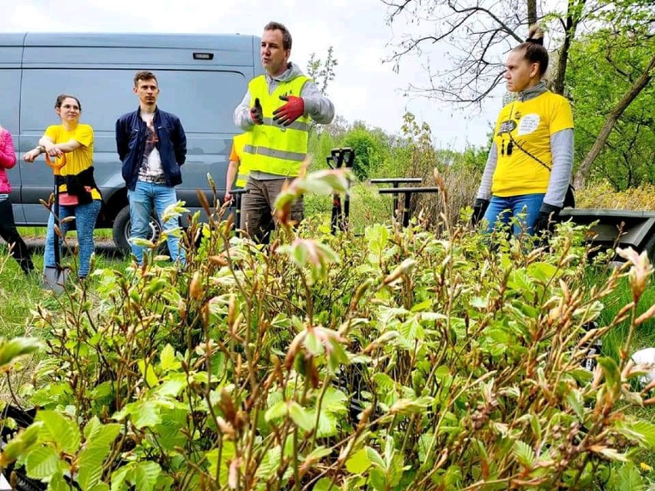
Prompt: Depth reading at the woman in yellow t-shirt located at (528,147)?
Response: About 4.75 meters.

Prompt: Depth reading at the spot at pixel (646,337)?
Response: About 4.71 meters.

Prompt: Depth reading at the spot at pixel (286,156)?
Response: About 5.12 meters.

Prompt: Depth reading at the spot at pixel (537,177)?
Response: About 4.74 meters.

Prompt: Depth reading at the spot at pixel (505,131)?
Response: About 4.88 meters.

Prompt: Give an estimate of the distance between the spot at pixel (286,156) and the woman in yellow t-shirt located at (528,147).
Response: Looks like 1.32 meters.

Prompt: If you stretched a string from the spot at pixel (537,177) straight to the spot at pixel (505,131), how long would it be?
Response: About 0.32 meters, straight-line.

